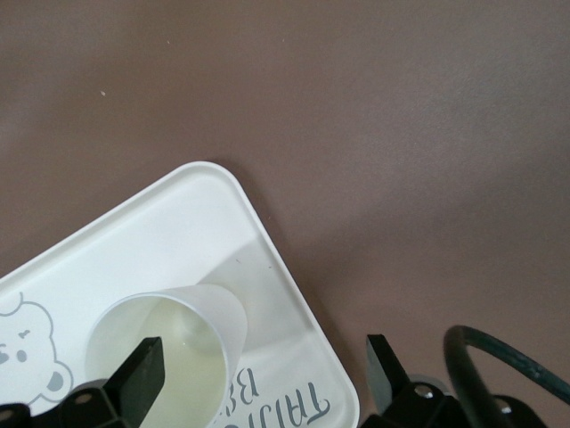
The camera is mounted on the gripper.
[request] is the gripper right of the cup near (194,396)
[reply] yes
[request] How far does the TCP still need to travel forward to reach the level of the cup near (194,396) (cm)? Digits only.
[reply] 3.2
[request] Measure the gap from the fingertips to the tray near (191,229). Answer in cm. Digits only.
[reply] 11.8
[request] How much should the hand move up or down, in its own frame, to line up with the cup near (194,396) (cm)? Digits only. Count down as positive.
[reply] 5.1
